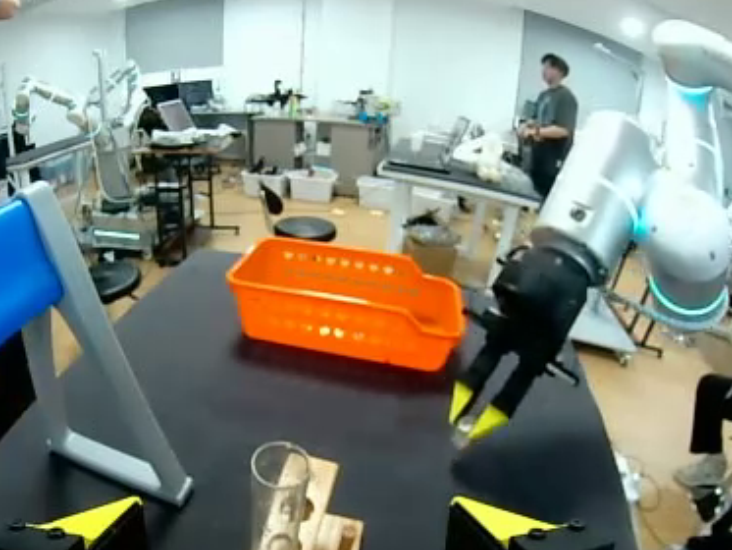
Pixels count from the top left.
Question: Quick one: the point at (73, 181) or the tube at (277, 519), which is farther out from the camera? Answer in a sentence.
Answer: The farther one is the point at (73, 181).

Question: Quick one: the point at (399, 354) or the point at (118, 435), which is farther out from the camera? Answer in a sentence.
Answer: The farther one is the point at (399, 354).

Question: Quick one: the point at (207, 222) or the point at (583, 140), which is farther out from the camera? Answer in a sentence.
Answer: The farther one is the point at (207, 222).

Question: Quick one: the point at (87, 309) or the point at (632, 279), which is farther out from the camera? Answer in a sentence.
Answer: The farther one is the point at (632, 279).

